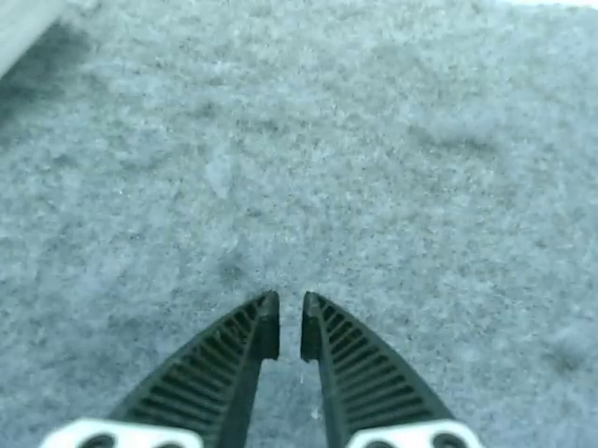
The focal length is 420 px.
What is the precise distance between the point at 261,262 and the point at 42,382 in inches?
3.17

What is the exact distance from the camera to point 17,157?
0.517ft

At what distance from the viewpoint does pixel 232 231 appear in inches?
6.06

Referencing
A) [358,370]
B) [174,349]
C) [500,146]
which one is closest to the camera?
[358,370]

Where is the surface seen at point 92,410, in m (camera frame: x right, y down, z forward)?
(-0.070, 0.060, 0.136)

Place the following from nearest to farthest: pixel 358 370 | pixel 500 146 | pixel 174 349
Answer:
pixel 358 370 → pixel 174 349 → pixel 500 146

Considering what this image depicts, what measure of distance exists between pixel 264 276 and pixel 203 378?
6.1 cm

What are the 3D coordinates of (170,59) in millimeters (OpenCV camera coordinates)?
(-57, -68, 173)

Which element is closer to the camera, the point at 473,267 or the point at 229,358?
the point at 229,358

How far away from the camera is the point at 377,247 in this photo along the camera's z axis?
6.07 inches

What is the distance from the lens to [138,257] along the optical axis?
0.492 feet

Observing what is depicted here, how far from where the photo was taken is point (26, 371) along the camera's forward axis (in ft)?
0.453

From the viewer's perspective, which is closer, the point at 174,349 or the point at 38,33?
the point at 174,349

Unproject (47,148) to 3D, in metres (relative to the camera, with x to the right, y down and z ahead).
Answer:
(-0.099, -0.029, 0.159)

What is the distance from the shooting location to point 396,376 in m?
0.090

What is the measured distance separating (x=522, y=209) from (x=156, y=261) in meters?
0.137

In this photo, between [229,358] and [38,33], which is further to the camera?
[38,33]

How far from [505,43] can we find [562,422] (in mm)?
150

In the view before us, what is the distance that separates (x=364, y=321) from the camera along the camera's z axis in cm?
14.7

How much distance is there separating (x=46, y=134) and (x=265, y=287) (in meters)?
0.103

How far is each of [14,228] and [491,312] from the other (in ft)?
0.566

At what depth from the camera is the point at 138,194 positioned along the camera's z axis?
0.156 m

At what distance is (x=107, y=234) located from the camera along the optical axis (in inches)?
5.96
